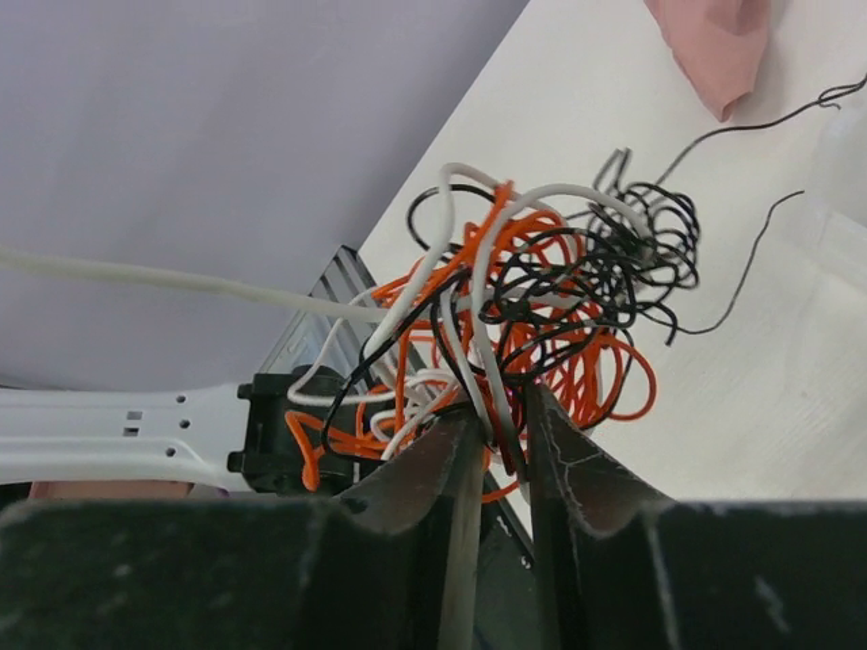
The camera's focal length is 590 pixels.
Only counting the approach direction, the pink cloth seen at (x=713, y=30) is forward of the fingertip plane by 29cm.
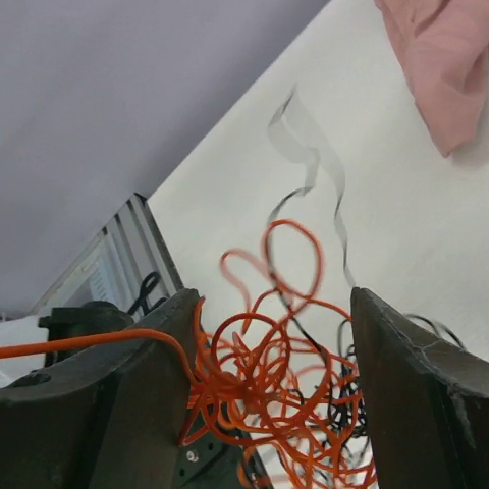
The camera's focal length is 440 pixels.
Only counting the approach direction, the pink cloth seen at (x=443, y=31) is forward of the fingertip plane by 31cm.
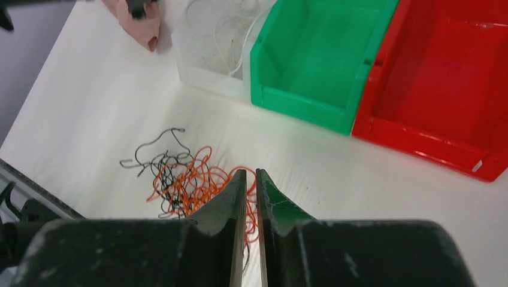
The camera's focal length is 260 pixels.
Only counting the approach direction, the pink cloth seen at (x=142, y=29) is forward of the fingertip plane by 32cm.
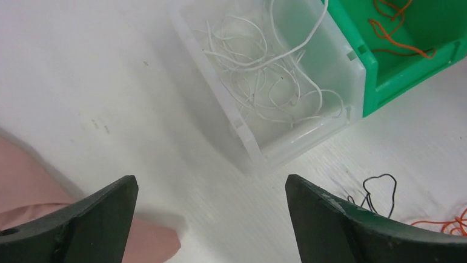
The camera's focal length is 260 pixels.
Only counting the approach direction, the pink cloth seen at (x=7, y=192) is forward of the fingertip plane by 5cm.
